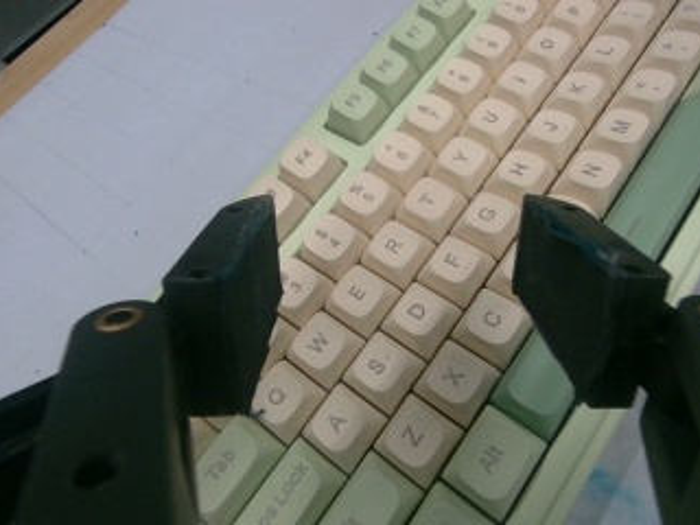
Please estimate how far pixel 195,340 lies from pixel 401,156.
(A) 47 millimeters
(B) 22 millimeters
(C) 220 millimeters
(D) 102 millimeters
D
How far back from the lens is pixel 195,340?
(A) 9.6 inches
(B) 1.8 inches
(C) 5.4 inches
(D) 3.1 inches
D
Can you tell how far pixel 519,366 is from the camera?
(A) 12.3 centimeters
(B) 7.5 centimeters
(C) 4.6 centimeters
A
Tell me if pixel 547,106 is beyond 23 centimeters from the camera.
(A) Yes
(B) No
B
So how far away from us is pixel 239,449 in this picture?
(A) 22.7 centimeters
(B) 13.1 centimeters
B
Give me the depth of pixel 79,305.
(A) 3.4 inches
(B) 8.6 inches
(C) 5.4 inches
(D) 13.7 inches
B
